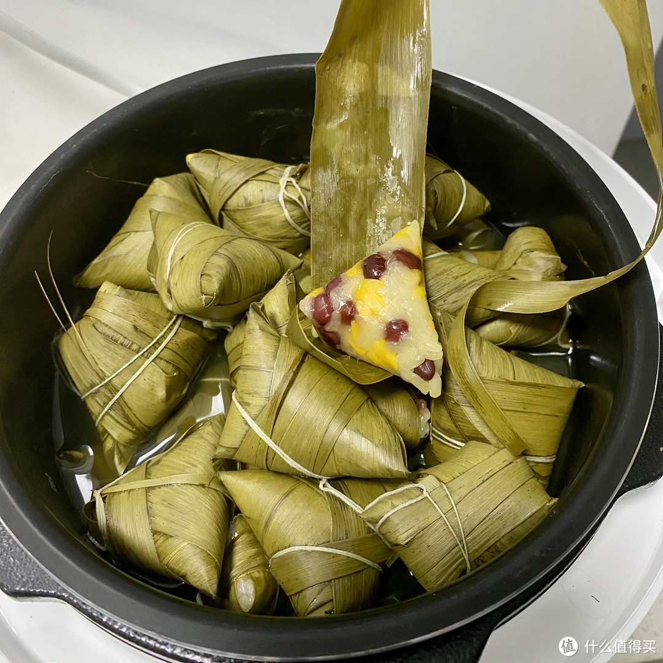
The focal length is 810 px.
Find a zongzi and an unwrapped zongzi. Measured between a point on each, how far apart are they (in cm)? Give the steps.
Zongzi: at (459, 512), depth ≈ 27.9 cm
Unwrapped zongzi: at (383, 312), depth ≈ 29.0 cm
Offset in the image plane ≈ 7.4 cm
Depth offset = 29.0 − 27.9 = 1.1 cm
Distance = √(offset in the image plane² + depth offset²) = √(7.4² + 1.1²) = 7.5 cm
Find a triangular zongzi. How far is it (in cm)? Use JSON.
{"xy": [131, 364], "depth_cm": 31.9}
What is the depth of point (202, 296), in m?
0.304
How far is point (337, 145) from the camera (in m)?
0.324
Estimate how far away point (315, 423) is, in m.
0.294
